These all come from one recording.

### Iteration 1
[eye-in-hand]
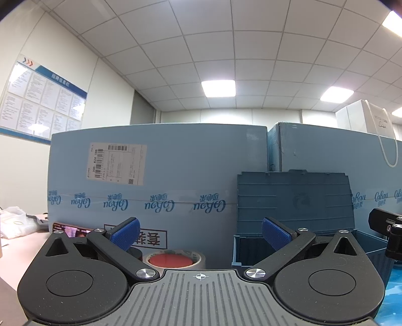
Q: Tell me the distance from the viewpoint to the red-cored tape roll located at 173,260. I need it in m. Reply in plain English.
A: It's roughly 0.243 meters from the lens.
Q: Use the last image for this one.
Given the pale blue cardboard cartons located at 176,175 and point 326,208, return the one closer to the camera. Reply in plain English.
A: That's point 326,208.
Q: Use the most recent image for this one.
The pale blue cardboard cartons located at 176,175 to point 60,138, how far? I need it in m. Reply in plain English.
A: I'd say 0.278 meters.

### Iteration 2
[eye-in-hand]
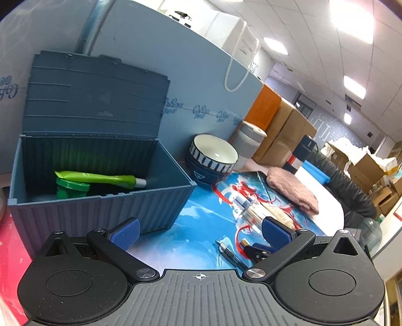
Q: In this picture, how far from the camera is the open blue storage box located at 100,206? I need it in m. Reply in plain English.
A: Roughly 0.151 meters from the viewpoint.
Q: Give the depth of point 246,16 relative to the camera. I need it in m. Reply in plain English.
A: I'd say 2.850 meters.
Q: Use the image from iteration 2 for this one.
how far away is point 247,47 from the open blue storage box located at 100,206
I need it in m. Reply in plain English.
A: It's about 0.423 meters.
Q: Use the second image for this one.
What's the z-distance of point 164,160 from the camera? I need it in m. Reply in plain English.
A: About 0.266 meters.
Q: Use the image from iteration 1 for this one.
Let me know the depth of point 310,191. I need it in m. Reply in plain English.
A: It's about 0.251 meters away.
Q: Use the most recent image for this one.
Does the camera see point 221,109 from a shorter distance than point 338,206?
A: Yes
